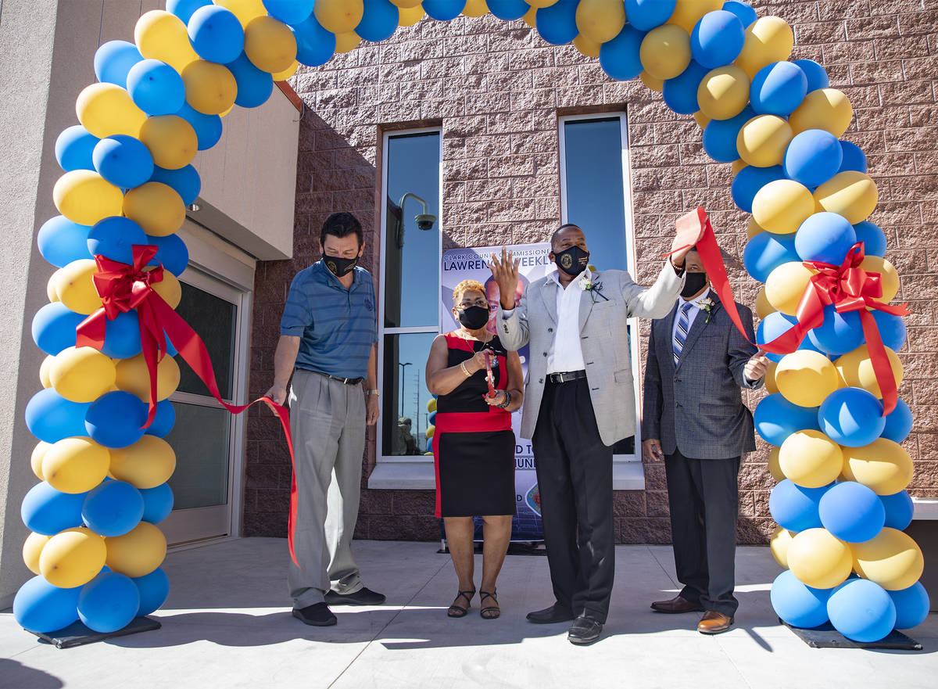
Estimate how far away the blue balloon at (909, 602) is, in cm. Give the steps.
Opposite edges: (907, 588), (914, 627)
Physical size ≈ 16.1 cm
Apparent size = √((914 - 907)² + (627 - 588)²) = 40 px
Focal length ≈ 620 px
Depth = focal length × physical size / apparent size = 620 × 16.1 / 40 = 249.6 cm
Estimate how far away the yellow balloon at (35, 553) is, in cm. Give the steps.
Opposite edges: (42, 534), (31, 572)
Physical size ≈ 16.9 cm
Apparent size = √((42 - 31)² + (572 - 534)²) = 40 px
Depth = focal length × physical size / apparent size = 620 × 16.9 / 40 = 261.9 cm
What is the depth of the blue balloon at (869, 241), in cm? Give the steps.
Opposite edges: (862, 220), (881, 257)
Physical size ≈ 18.0 cm
Apparent size = √((881 - 862)² + (257 - 220)²) = 42 px
Depth = focal length × physical size / apparent size = 620 × 18.0 / 42 = 265.7 cm
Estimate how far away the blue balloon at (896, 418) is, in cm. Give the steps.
Opposite edges: (903, 400), (888, 439)
Physical size ≈ 17.7 cm
Apparent size = √((903 - 888)² + (439 - 400)²) = 42 px
Depth = focal length × physical size / apparent size = 620 × 17.7 / 42 = 261.3 cm
